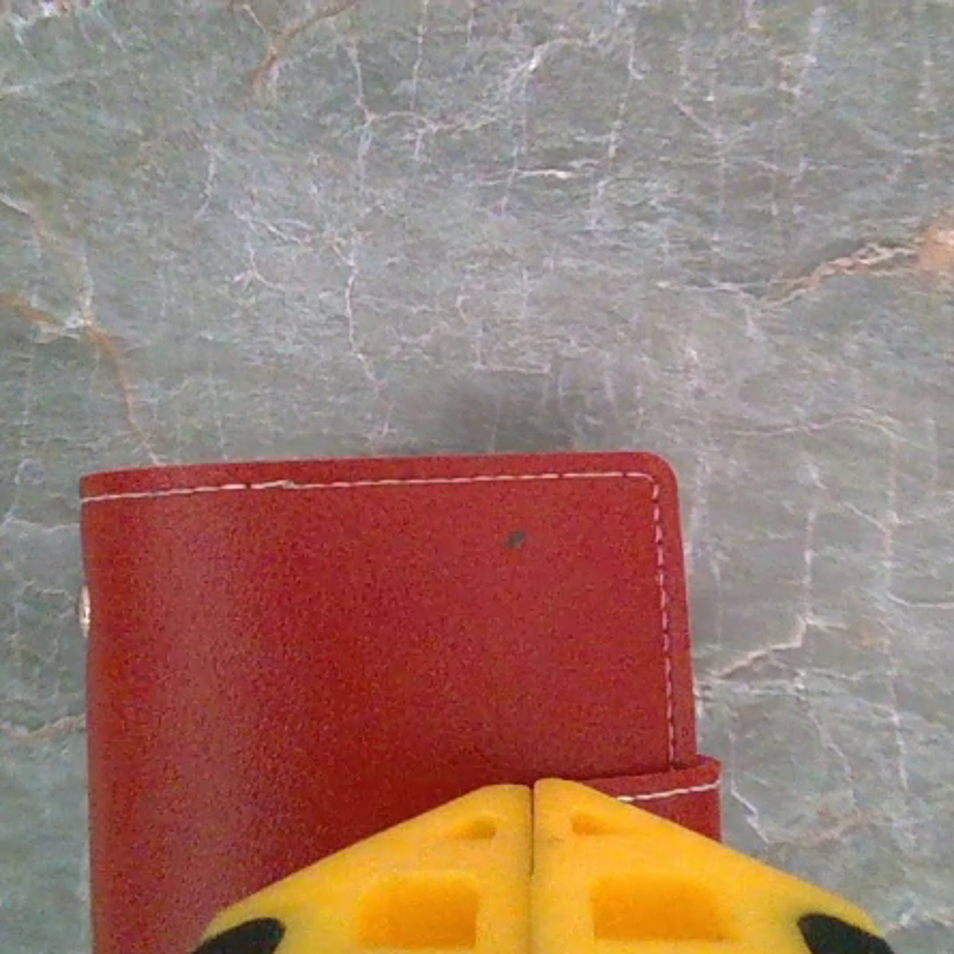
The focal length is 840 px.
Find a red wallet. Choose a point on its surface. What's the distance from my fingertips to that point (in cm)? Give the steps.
Where the fingertips would meet: pixel (537, 822), depth ~ 9.3 cm
Red wallet: pixel (337, 644), depth ~ 10.1 cm
Forward = object depth - fingertip depth = 10.1 - 9.3 = 0.8 cm
Right of the fingertips ~ -2.4 cm
Down from the fingertips ~ -1.9 cm
Distance = sqrt(forward**2 + right**2 + down**2) = sqrt(0.8**2 + (-2.4)**2 + (-1.9)**2) = 3.2 cm
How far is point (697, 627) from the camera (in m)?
0.152
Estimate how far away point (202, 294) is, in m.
0.147
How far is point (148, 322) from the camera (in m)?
0.148
